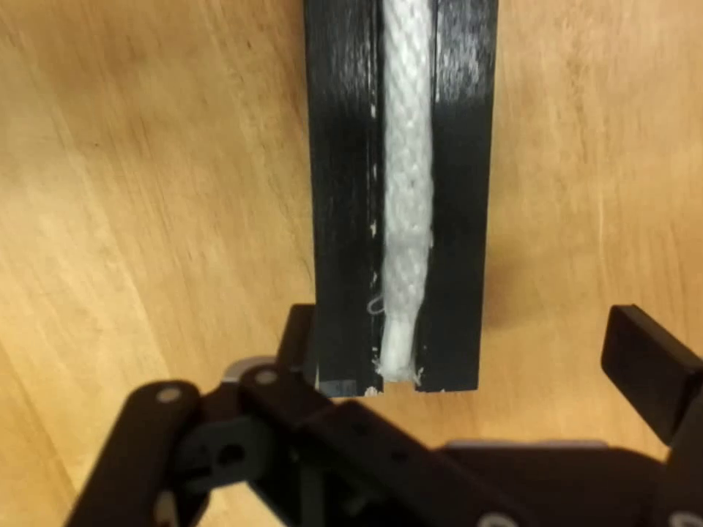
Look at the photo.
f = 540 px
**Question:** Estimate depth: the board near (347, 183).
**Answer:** around 20.2 centimetres

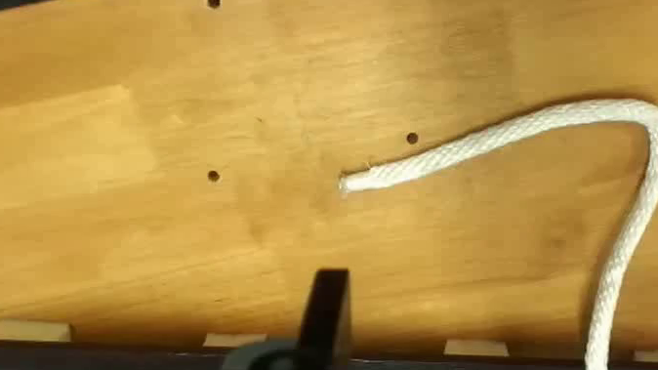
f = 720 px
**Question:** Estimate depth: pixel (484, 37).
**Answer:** around 52.3 centimetres

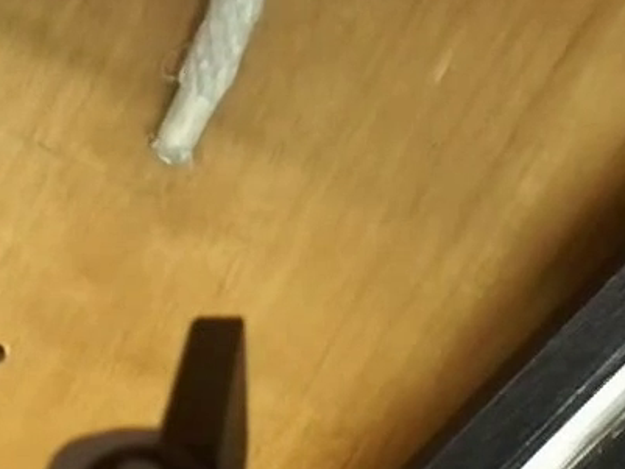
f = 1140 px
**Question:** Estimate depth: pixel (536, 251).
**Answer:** around 43.1 centimetres

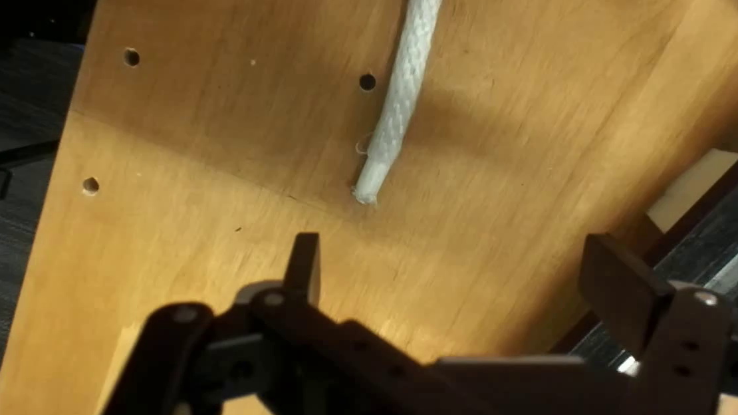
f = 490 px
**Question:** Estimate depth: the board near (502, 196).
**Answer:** around 29.4 centimetres

